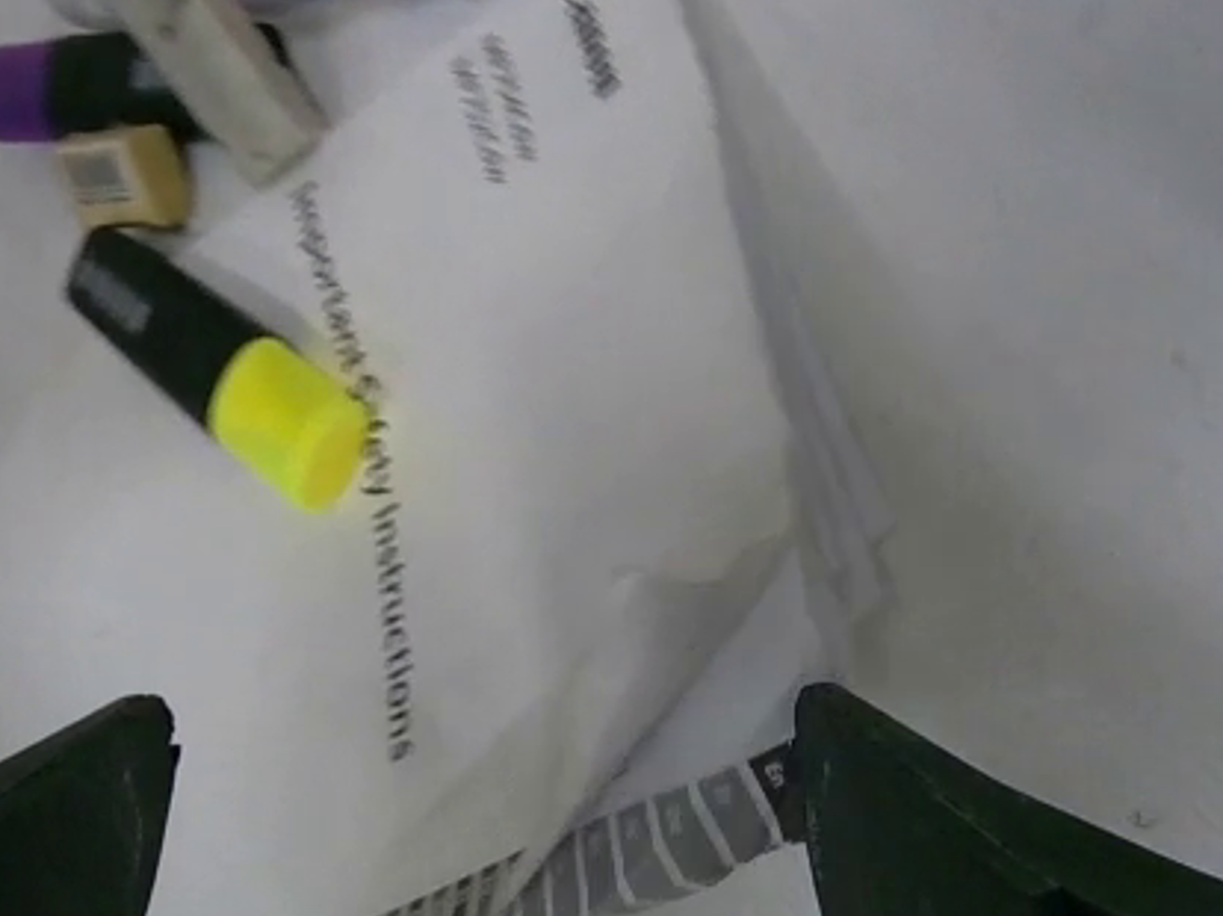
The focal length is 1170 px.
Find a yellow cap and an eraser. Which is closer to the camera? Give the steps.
Yellow cap: pixel (285, 415), depth: about 24.8 cm
Eraser: pixel (125, 172), depth: about 28.4 cm
Comparison: 24.8 < 28.4
Answer: yellow cap
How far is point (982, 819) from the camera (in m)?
0.097
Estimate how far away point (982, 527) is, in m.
0.187
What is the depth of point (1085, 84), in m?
0.178
